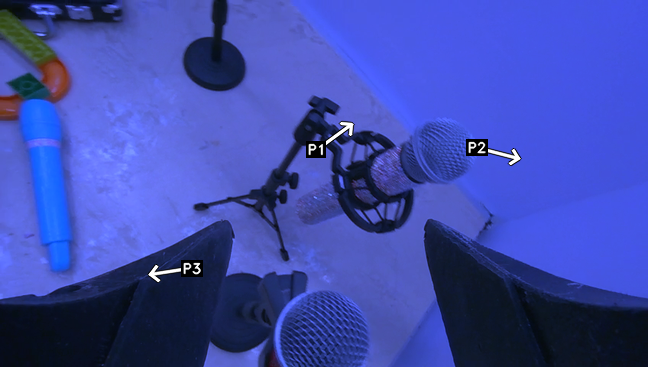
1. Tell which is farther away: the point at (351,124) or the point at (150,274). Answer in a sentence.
My answer is the point at (351,124).
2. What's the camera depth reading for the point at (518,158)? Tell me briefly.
About 62.9 cm from the camera.
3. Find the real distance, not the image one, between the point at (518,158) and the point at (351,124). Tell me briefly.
Somewhere around 32.8 cm.
